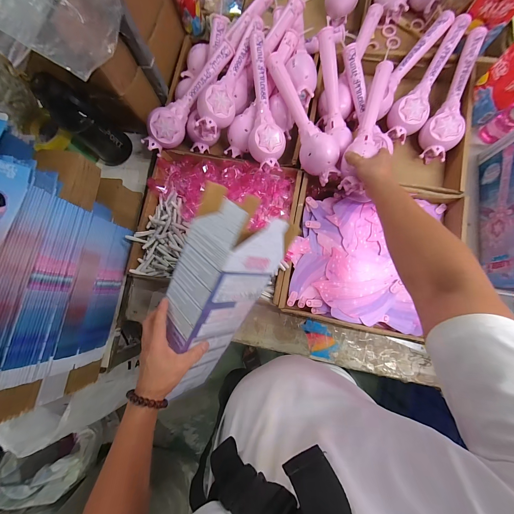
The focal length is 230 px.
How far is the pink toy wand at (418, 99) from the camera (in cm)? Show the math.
Edge pixels: (471, 20), (388, 135)
True span ≈ 35.2 cm
Span in pixels = √((471 − 388)² + (135 − 20)²) = 142 px
Distance = focal length × true span / span in pixels = 230 × 35.2 / 142 = 57.0 cm
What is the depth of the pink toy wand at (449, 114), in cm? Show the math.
Edge pixels: (487, 30), (422, 159)
True span ≈ 35.4 cm
Span in pixels = √((487 − 422)² + (159 − 30)²) = 144 px
Distance = focal length × true span / span in pixels = 230 × 35.4 / 144 = 56.5 cm
